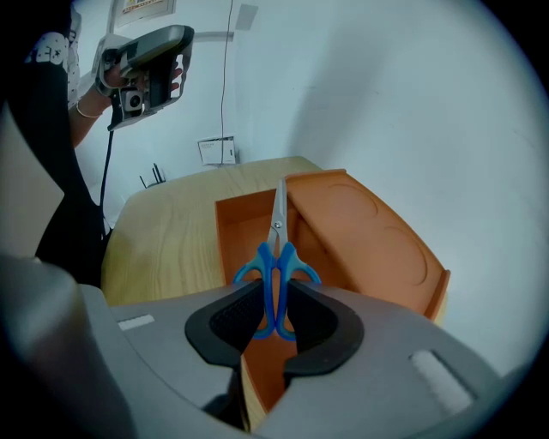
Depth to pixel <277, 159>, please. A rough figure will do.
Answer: 431 mm
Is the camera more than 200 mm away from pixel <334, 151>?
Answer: Yes
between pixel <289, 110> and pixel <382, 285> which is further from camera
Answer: Pixel <289, 110>
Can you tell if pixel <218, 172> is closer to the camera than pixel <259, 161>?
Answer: Yes
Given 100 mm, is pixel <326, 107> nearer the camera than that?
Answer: No
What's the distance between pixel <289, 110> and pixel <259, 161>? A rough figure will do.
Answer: 263 mm
